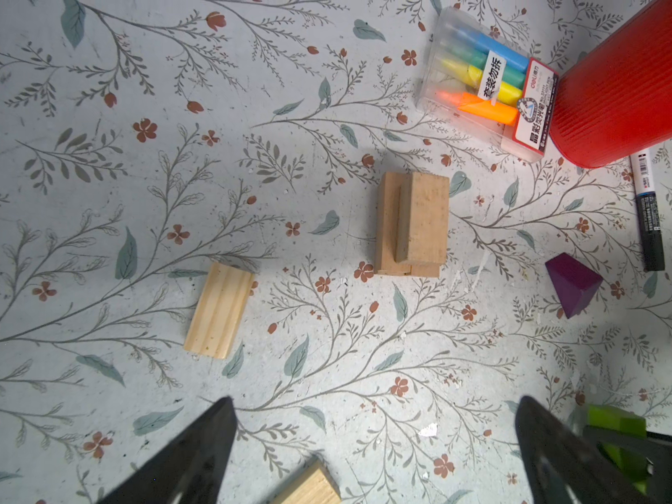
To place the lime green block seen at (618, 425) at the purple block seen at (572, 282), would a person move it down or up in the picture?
Up.
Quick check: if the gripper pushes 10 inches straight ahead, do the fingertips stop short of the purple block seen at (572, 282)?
No.
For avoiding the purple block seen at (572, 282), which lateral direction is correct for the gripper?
Left.
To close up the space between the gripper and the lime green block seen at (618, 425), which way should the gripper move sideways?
Right.
